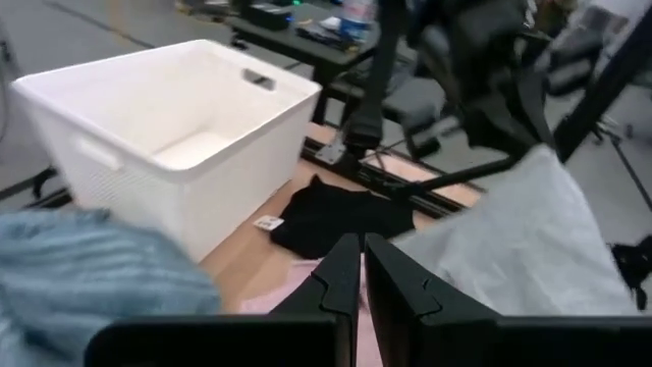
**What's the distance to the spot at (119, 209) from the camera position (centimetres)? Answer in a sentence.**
In camera coordinates, the spot at (119, 209) has a depth of 49.4 centimetres.

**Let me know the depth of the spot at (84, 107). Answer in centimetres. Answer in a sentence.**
The z-distance from the camera to the spot at (84, 107) is 51.8 centimetres.

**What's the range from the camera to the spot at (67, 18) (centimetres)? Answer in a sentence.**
In camera coordinates, the spot at (67, 18) has a depth of 323.1 centimetres.

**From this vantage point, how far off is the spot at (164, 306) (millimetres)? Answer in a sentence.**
From the viewpoint of this photo, the spot at (164, 306) is 378 millimetres away.

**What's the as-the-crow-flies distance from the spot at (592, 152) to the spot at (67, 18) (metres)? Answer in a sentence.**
The actual distance between the spot at (592, 152) and the spot at (67, 18) is close to 5.744 metres.

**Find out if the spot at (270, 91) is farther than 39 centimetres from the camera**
Yes.

